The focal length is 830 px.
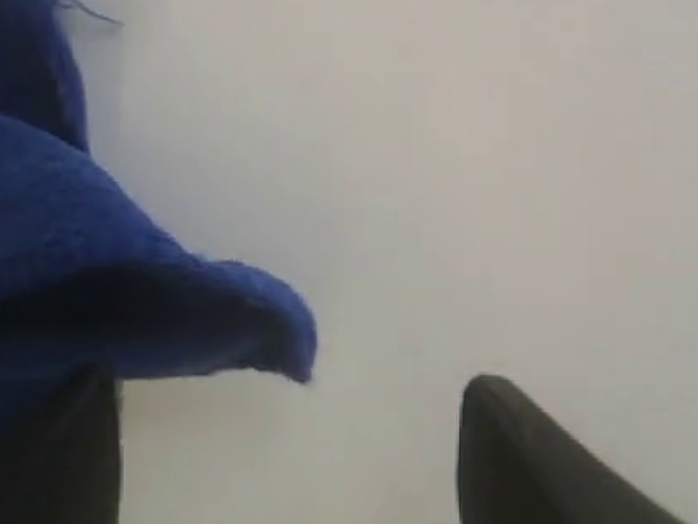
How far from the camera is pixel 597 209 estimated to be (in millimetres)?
158

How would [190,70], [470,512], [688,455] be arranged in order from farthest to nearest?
[190,70]
[688,455]
[470,512]

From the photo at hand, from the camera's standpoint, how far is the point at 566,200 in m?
0.159

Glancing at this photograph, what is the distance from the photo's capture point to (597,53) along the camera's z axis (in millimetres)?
160

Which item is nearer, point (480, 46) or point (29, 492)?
point (29, 492)

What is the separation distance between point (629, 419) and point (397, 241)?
5.2cm

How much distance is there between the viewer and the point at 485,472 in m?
0.107

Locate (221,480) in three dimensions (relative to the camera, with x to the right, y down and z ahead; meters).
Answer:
(-0.026, 0.044, 0.169)

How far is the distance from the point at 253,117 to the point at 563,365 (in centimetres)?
7.8

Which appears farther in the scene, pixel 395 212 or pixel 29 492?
pixel 395 212

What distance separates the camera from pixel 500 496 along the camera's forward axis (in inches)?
4.01

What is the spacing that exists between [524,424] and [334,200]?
75 mm

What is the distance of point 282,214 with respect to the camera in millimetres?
169

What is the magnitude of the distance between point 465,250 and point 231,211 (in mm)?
48

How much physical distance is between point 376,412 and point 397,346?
13mm

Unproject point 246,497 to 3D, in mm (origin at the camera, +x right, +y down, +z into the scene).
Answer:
(-20, 47, 168)

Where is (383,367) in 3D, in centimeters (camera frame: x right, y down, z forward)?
(0.7, 2.0, 16.4)

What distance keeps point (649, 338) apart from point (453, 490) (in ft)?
0.148

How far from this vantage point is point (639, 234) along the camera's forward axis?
0.157 metres

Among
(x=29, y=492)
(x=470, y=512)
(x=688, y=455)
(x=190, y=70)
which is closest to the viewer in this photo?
(x=29, y=492)

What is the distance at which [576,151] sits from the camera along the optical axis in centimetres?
15.9

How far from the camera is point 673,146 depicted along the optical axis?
0.513 feet

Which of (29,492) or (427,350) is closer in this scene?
(29,492)
